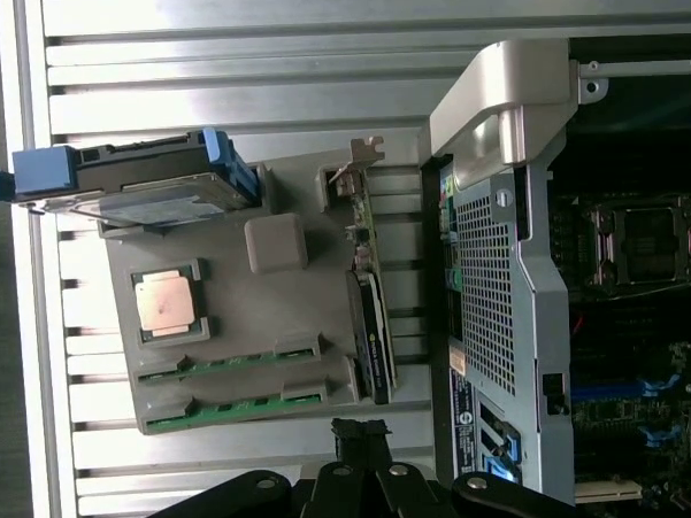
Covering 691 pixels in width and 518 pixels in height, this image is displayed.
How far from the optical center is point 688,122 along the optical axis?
1.129 ft

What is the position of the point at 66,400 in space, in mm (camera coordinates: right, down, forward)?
(-233, 118, 368)

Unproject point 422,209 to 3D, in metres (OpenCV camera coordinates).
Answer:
(0.062, -0.040, 0.370)

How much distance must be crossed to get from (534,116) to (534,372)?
0.400 ft

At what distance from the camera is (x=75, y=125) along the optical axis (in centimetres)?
37.0

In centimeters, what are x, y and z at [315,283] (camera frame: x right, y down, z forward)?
(-2.5, 2.0, 37.1)

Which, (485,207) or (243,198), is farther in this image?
(243,198)

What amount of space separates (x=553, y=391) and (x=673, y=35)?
177mm

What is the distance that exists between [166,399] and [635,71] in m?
0.38

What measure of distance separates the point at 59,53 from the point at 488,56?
34.9 centimetres

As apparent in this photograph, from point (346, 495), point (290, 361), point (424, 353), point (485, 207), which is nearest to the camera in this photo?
point (346, 495)

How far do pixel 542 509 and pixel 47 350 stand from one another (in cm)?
40.5

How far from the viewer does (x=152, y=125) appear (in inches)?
14.61

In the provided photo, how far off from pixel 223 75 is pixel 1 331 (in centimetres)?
121.8

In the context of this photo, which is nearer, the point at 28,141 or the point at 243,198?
the point at 243,198

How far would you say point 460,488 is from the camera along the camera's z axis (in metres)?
0.10

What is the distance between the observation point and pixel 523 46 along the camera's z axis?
21.3cm

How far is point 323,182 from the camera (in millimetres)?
334

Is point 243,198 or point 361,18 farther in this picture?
point 361,18

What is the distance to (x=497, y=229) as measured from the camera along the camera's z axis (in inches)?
10.00

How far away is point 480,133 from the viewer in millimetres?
300

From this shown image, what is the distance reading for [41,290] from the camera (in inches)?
14.61

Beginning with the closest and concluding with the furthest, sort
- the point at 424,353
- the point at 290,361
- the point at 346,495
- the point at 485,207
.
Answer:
the point at 346,495
the point at 485,207
the point at 290,361
the point at 424,353
